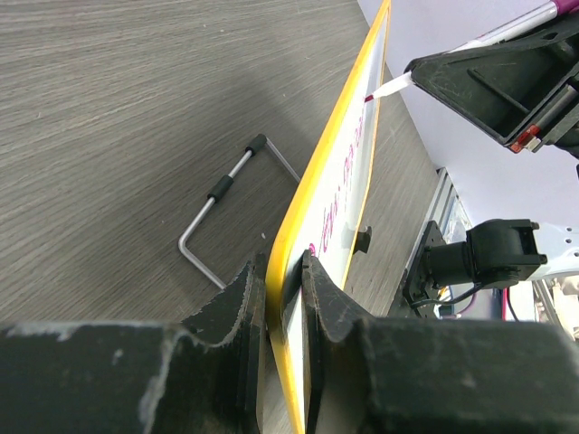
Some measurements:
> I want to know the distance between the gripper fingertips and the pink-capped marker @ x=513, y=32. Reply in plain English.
The pink-capped marker @ x=513, y=32 sits 8.5 in from the gripper's fingertips.
